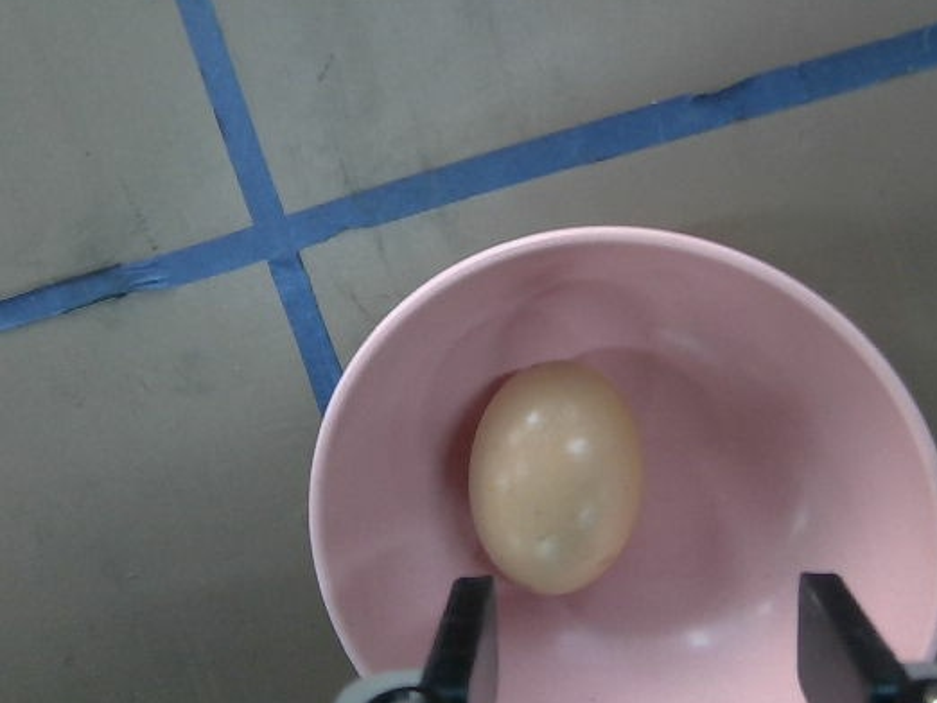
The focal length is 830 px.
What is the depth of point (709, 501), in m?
0.219
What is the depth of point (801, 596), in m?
0.153
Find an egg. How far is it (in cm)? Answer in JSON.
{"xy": [557, 452], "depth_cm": 19.5}
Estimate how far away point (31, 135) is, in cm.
24.1
